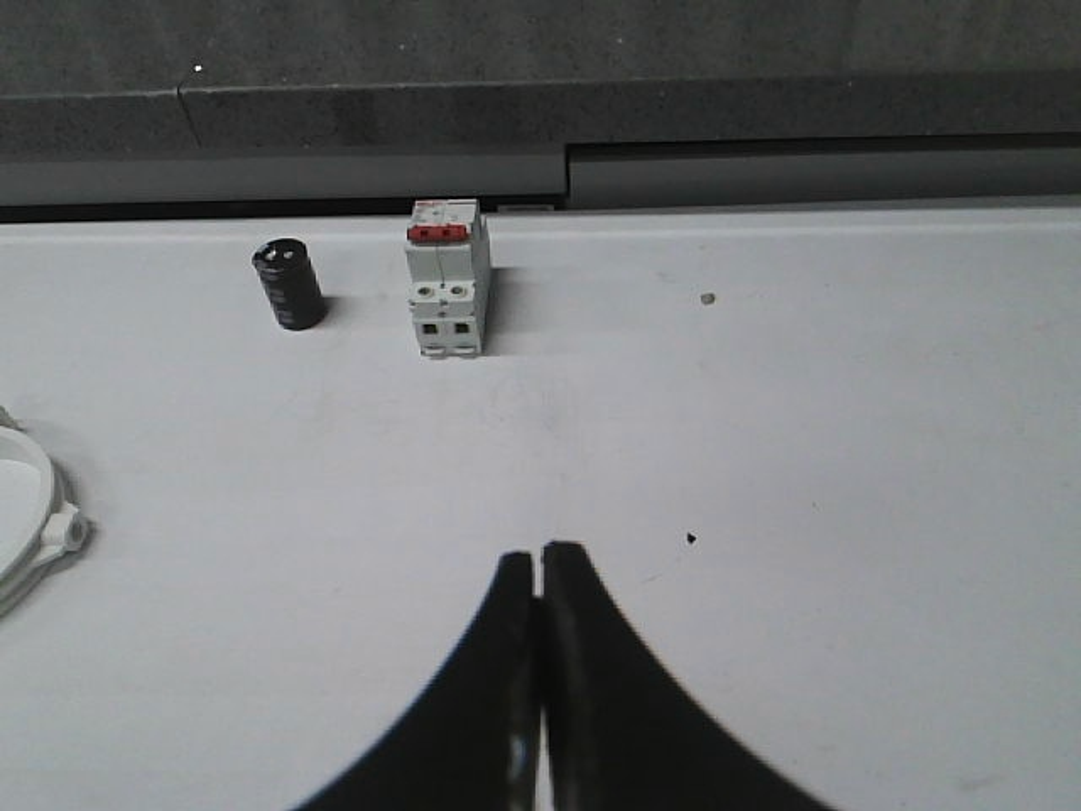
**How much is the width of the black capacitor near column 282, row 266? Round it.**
About 3 centimetres.

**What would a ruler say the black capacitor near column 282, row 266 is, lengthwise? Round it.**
About 5 centimetres.

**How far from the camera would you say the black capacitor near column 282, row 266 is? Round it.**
About 46 centimetres.

